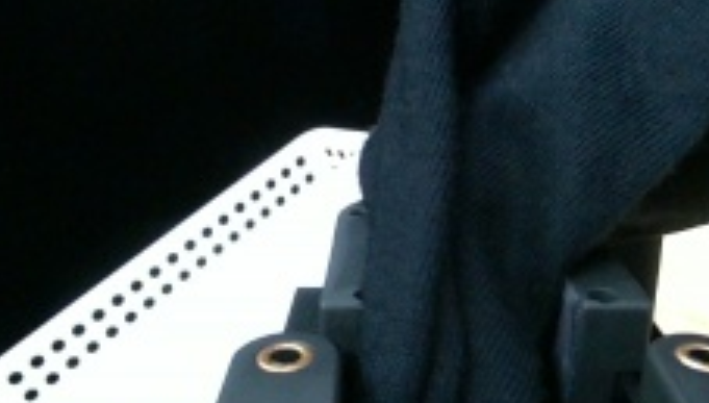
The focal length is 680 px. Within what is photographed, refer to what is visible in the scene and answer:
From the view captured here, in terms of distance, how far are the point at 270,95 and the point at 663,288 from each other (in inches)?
40.92

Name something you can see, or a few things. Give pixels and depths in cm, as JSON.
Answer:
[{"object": "fabric", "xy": [476, 254], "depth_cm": 8.2}]

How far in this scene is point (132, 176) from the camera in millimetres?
1228

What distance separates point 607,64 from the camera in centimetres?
7.6

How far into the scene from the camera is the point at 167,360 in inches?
18.91

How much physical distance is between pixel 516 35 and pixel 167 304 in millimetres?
429

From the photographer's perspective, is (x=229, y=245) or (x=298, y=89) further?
(x=298, y=89)

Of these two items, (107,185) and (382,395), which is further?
(107,185)

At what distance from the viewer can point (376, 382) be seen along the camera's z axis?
0.074 meters

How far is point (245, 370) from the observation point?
7.1cm

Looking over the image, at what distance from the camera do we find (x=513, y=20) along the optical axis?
86mm

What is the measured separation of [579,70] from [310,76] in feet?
4.264

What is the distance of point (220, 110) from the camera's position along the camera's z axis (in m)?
1.276

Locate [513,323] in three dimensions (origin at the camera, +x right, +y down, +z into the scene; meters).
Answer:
(0.019, 0.015, 0.080)

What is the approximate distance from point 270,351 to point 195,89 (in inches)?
47.94

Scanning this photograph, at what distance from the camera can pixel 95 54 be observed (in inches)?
44.84

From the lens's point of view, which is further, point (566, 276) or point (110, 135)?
point (110, 135)

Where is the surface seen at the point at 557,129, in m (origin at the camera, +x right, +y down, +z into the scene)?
(0.024, -0.008, 0.078)
